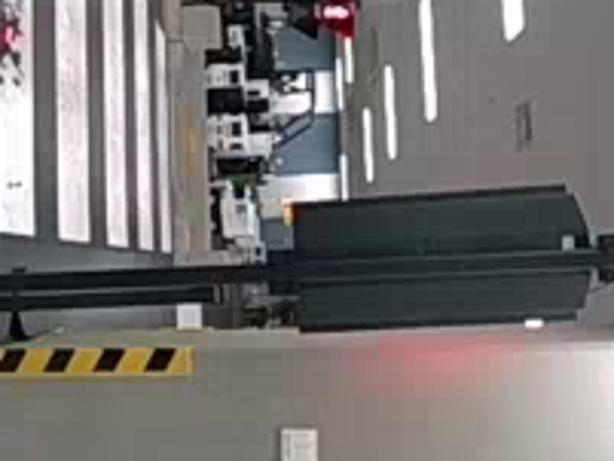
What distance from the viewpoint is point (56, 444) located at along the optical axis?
2.315m

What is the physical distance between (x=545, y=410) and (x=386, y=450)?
523 millimetres

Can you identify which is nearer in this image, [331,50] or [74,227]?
[74,227]

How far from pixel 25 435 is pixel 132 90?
11.092 feet

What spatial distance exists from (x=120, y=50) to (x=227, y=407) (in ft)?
10.967

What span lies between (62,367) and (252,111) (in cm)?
649.1

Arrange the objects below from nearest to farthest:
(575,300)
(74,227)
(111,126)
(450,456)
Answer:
(575,300) → (450,456) → (74,227) → (111,126)

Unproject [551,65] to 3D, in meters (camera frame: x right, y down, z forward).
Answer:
(1.306, -0.905, 3.849)

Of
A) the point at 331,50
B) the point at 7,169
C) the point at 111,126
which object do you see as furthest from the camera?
the point at 331,50

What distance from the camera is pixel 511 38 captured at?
4.330 m

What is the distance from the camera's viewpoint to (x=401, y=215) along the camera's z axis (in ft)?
5.642

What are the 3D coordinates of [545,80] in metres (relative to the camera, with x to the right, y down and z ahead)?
(1.297, -0.837, 3.921)

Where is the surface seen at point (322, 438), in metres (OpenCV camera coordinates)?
(0.040, 0.706, 2.292)

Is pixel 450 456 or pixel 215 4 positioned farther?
pixel 215 4

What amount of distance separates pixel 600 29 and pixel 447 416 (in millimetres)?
2133

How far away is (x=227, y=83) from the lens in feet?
27.474

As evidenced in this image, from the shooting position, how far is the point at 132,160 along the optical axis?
5.013 metres

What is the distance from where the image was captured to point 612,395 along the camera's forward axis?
7.495 ft

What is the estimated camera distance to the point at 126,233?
4.772 meters

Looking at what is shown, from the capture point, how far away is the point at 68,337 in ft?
8.596

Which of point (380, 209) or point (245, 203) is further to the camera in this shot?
point (245, 203)

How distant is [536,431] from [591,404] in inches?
7.58

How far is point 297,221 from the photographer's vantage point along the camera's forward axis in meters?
1.722
